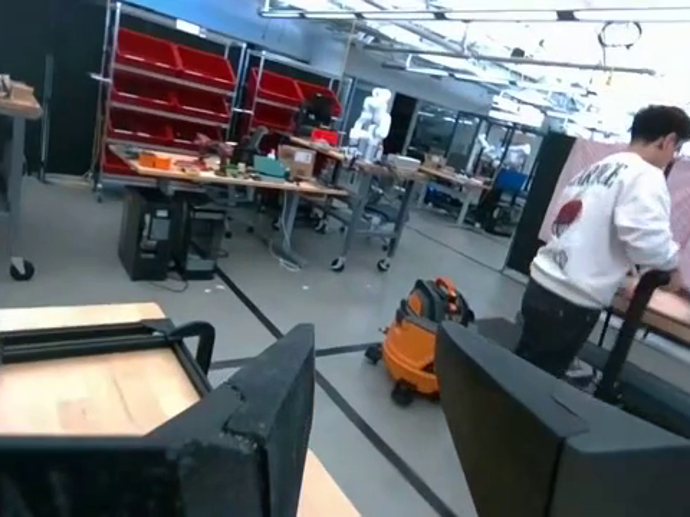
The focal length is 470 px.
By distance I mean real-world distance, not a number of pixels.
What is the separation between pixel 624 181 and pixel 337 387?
161.9cm

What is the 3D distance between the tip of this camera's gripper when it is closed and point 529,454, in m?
0.048

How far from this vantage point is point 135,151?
10.356 ft

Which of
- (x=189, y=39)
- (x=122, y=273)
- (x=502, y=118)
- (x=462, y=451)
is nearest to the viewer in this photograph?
(x=462, y=451)

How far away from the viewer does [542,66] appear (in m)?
5.307

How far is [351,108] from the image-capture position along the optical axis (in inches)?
214.56

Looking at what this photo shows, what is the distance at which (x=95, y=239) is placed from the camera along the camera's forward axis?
10.835 ft

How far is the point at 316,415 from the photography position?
2.169 metres

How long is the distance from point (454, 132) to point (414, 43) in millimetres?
1164

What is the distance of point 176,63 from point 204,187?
1.524m

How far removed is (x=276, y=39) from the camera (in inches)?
193.38

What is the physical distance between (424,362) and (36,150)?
12.141ft

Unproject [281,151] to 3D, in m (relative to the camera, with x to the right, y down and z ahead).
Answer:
(-0.509, -0.841, 3.647)

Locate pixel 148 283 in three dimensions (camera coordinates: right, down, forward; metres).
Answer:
(-1.247, 0.160, 2.893)

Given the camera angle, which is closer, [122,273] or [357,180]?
[122,273]

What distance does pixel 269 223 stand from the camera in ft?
15.396

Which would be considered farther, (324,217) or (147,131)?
(324,217)

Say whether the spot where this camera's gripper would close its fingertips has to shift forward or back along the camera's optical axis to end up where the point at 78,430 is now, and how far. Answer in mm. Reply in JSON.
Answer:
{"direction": "forward", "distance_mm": 526}

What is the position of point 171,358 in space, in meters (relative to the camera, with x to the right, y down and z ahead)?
(-0.324, 0.186, 0.851)

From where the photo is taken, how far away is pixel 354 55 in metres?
5.490

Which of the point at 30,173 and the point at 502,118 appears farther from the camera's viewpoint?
the point at 502,118

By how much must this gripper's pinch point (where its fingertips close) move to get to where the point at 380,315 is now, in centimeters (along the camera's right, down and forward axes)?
(24.5, 39.5, 329.6)

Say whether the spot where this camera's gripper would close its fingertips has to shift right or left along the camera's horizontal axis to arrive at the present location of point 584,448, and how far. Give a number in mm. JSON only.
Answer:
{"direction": "right", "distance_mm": 22}

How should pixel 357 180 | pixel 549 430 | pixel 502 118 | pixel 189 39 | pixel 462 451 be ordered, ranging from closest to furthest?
pixel 549 430
pixel 462 451
pixel 357 180
pixel 189 39
pixel 502 118

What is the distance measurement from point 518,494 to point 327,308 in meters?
3.219

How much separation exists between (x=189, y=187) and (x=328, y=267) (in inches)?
55.59

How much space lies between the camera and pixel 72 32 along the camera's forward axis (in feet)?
12.085
